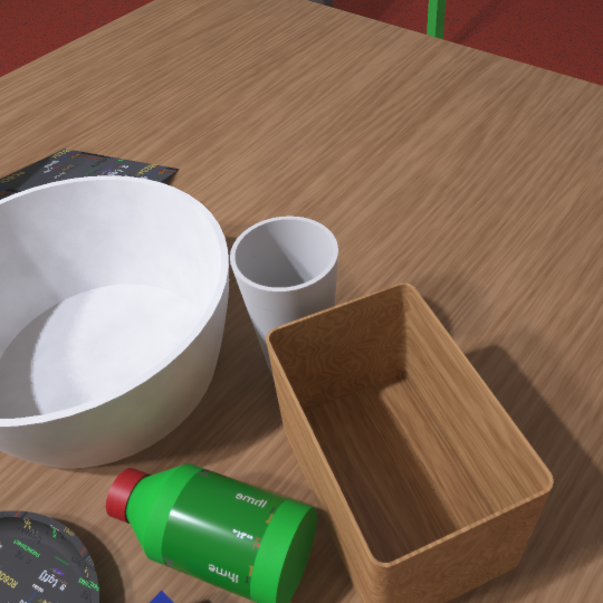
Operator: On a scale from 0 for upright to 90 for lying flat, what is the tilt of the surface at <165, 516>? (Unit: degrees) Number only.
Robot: 65
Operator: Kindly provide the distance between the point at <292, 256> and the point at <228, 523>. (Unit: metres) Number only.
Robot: 0.179
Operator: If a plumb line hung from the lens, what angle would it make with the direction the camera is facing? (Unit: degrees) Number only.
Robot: 42
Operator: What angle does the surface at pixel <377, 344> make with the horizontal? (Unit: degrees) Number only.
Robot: 90
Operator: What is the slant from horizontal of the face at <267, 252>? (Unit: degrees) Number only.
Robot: 85
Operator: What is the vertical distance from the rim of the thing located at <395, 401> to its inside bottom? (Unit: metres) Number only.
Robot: 0.096
